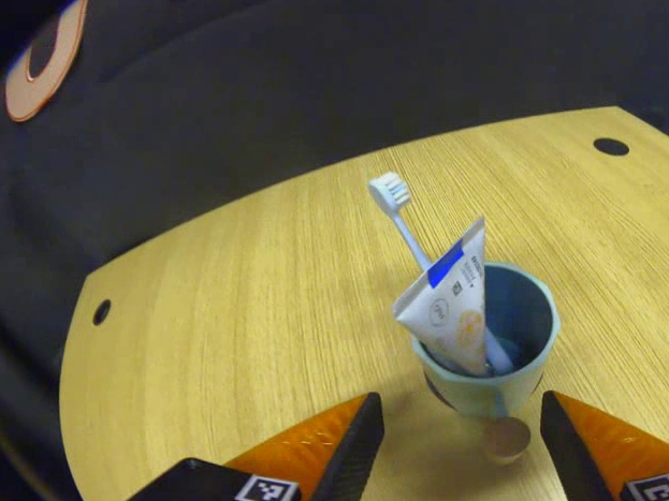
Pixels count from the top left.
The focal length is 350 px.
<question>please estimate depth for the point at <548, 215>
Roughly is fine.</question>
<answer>32 centimeters</answer>
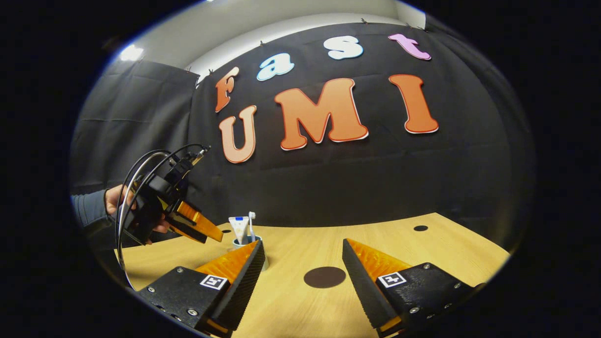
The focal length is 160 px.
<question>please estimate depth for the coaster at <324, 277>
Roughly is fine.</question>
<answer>26 centimeters</answer>
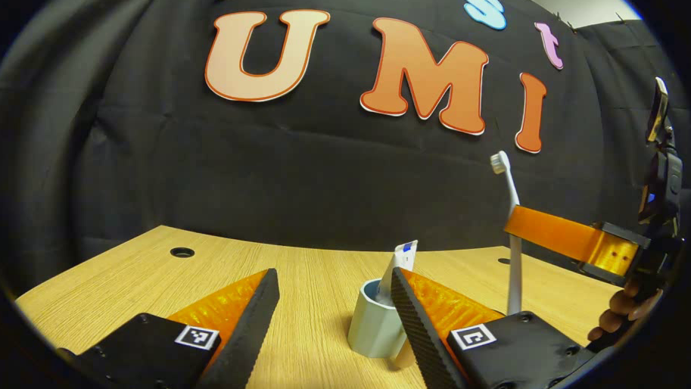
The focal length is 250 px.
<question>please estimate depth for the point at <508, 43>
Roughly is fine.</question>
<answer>57 centimeters</answer>
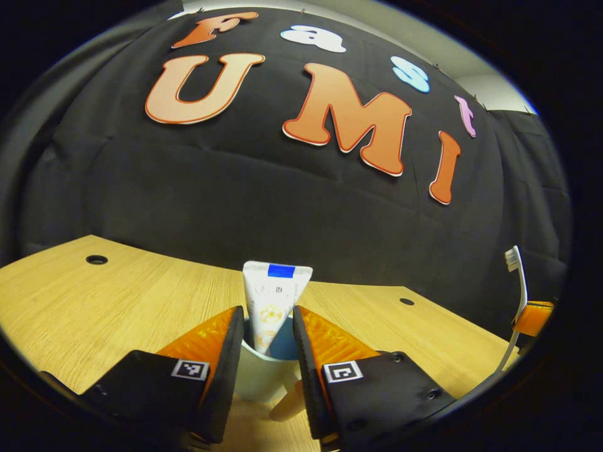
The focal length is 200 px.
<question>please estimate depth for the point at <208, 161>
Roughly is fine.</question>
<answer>43 centimeters</answer>
